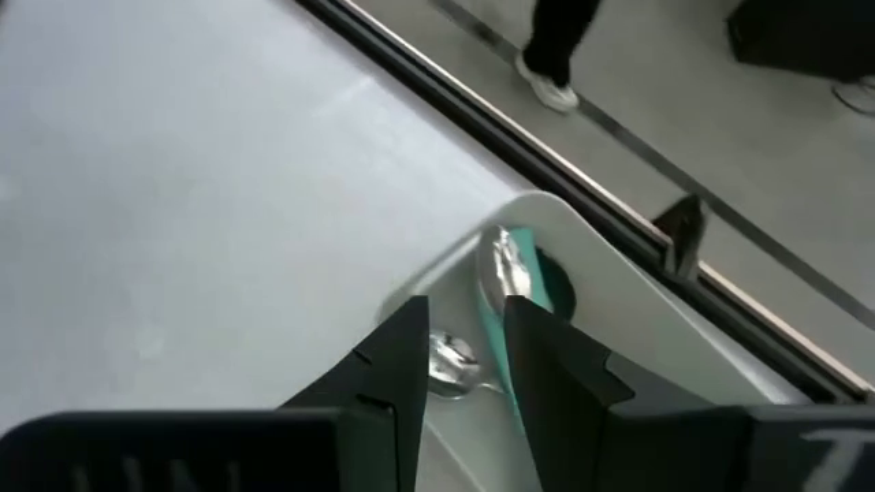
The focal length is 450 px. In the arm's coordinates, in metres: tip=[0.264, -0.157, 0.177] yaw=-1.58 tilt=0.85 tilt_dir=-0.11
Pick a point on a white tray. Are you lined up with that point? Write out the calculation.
White tray: at (626, 315)
Where the gripper would land if lowered straight down: (420, 417)
Error right in the image: about 0.122 m
Error up in the image: about 0.055 m
Image right, in the arm's axes = (cos(yaw), sin(yaw)) = (cos(-1.58), sin(-1.58)) = (-0.009, -1.000)
Image up, in the arm's axes = (-sin(yaw), cos(yaw)) = (1.000, -0.009)
Move = error right * image right + error up * image up = 0.122 * (-0.009, -1.000) + 0.055 * (1.000, -0.009) = (0.054, -0.122) m
Target = tip + move = (0.264, -0.157) + (0.054, -0.122) = (0.318, -0.279) m
Length of the move = sqrt(0.054^2 + (-0.122)^2) = 0.133 m
Lined up (within 0.02 m)? 0.133 >= 0.02, so no
